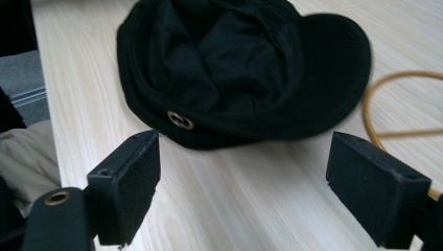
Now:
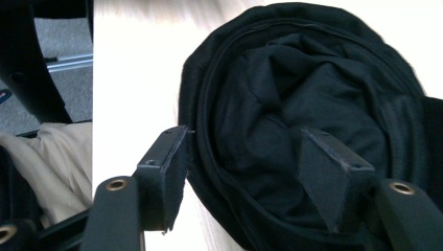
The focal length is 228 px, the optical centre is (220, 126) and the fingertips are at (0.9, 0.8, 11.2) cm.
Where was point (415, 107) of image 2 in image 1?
[294, 27]
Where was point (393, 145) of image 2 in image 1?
[287, 58]
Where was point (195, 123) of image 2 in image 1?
[130, 68]
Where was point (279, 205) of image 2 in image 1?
[204, 104]
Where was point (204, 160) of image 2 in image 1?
[140, 89]
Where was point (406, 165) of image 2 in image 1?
[294, 68]
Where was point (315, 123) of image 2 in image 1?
[223, 49]
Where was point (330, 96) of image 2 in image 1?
[234, 32]
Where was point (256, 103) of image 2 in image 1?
[166, 31]
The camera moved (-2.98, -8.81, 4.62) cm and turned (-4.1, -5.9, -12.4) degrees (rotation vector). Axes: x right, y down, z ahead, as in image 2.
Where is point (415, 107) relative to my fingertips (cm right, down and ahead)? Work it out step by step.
Match in image 1: (294, 27)
Lens distortion: small
With the camera's turn undone = (294, 27) rotated by (4.1, 5.9, 12.4) degrees = (347, 25)
Parallax in y = 25 - 107 = -82 px
Pixels from centre = 25 - 126 = -101 px
Depth = (focal length * move down - pixels from centre * move ahead) / parallax = (228 * (-8.81) - (-101) * 4.62) / (-82) = (-2008.68 - (-466.62)) / (-82) = -1542.06 / (-82) = 18.8 cm
Right of the camera ~ 16.3 cm
Down from the camera ~ -1.6 cm
From the fingertips = (right, down, depth) - fingertips = (16.3, -1.6, 18.8) - (0.9, 0.8, 11.2) = (15.4, -2.4, 7.6) cm
If I closed now, would that point be between the fingertips? no
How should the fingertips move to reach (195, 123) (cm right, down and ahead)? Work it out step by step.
Match in image 1: (130, 68)
Lens distortion: small
With the camera's turn undone = (130, 68) rotated by (4.1, 5.9, 12.4) degrees = (170, 37)
Parallax in y = 37 - 123 = -86 px
Pixels from centre = 37 - 126 = -89 px
Depth = (focal length * move down - pixels from centre * move ahead) / parallax = (228 * (-8.81) - (-89) * 4.62) / (-86) = (-2008.68 - (-411.18)) / (-86) = -1597.5 / (-86) = 18.6 cm
Right of the camera = (x - centre x) * depth / focal length = (195 - 220) * 18.6 / 228 = -2.0 cm
Down from the camera = (y - centre y) * depth / focal length = (123 - 126) * 18.6 / 228 = -0.2 cm
From the fingertips = (right, down, depth) - fingertips = (-2.0, -0.2, 18.6) - (0.9, 0.8, 11.2) = (-2.9, -1.0, 7.4) cm
If I closed now, would that point be between the fingertips? no
